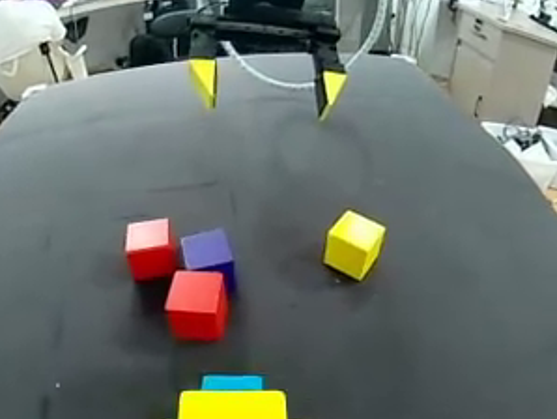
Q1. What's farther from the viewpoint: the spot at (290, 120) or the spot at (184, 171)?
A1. spot at (290, 120)

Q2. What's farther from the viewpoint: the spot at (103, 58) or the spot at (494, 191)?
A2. spot at (103, 58)

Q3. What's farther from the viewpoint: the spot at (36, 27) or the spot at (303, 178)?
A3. spot at (36, 27)

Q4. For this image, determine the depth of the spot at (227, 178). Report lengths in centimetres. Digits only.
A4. 36.0

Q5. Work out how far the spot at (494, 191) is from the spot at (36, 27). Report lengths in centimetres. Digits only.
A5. 191.0

